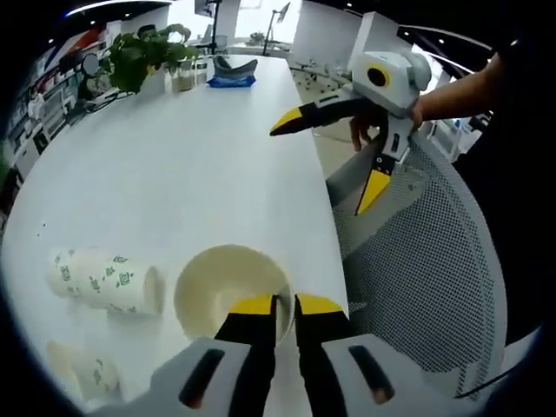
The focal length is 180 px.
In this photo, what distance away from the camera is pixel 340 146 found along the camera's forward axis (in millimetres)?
1986

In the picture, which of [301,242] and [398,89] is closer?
[398,89]

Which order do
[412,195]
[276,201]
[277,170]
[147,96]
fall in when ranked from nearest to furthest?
[412,195]
[276,201]
[277,170]
[147,96]

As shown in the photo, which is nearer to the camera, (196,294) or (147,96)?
(196,294)

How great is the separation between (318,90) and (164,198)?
4101 mm

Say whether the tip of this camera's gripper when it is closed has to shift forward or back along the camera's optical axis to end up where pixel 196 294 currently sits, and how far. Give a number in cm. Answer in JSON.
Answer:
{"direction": "back", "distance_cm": 2.3}

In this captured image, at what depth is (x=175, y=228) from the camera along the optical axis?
0.684ft

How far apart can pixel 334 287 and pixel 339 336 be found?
0.154m

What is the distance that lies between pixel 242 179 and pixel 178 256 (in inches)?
5.91

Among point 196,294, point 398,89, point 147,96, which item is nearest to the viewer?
point 196,294

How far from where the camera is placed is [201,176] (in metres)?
0.268

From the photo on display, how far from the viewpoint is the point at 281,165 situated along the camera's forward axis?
12.40 inches

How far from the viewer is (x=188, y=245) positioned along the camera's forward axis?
0.200m

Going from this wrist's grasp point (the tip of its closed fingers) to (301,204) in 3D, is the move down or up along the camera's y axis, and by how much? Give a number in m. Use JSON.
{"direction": "up", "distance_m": 0.056}

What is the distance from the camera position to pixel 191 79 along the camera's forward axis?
492 millimetres

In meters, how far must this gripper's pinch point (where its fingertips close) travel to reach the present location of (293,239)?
0.111

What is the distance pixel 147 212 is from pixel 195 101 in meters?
0.408

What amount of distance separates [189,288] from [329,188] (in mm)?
266

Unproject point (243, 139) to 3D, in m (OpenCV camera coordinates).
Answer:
(-0.077, -0.137, 0.345)

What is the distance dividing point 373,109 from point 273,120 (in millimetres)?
276

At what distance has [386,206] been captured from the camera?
0.741 ft

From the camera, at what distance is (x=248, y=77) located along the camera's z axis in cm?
54.3

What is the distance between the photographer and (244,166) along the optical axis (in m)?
0.298

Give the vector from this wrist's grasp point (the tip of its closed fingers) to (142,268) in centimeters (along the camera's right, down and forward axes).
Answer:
(-12.9, 0.6, 0.6)

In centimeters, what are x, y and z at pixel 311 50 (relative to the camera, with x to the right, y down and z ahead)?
(71.5, -383.0, 321.9)

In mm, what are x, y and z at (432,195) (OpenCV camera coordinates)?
(188, -15, 173)

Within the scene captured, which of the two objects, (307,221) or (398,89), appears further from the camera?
(307,221)
